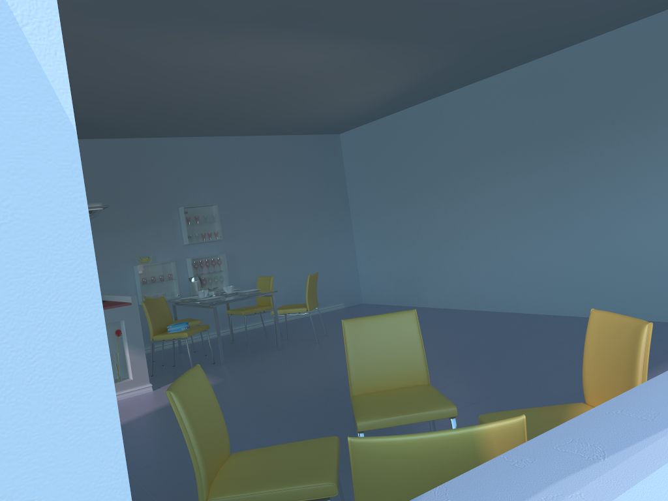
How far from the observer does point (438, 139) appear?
677 cm

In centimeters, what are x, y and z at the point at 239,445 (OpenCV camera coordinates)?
(-52, 108, 320)

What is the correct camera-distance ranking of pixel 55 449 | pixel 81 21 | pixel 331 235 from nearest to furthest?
pixel 55 449 < pixel 81 21 < pixel 331 235

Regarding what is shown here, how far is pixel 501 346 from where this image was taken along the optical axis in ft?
15.4

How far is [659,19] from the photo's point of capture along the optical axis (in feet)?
15.4

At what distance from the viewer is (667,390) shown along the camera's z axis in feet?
3.60

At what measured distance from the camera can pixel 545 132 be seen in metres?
5.57

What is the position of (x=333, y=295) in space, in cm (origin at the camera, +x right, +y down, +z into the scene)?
(0, 64, 822)

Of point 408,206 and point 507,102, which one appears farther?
point 408,206

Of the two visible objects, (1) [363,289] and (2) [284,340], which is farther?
(1) [363,289]

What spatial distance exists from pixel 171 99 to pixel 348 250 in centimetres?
381

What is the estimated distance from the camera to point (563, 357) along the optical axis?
409 centimetres

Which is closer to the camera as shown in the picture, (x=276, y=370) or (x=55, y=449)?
(x=55, y=449)

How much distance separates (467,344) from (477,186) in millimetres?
2083

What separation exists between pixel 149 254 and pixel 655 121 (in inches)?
210

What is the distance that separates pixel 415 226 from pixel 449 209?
66 cm

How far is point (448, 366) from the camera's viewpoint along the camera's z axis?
4.26m

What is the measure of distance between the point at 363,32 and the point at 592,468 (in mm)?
3876

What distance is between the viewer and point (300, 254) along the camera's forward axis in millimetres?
7951

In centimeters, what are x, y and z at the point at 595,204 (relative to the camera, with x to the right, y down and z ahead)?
(233, -41, 514)

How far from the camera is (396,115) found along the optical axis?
7.39 metres

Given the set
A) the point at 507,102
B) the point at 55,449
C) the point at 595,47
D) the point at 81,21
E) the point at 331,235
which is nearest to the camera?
the point at 55,449

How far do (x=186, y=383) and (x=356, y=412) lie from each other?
2.38 feet
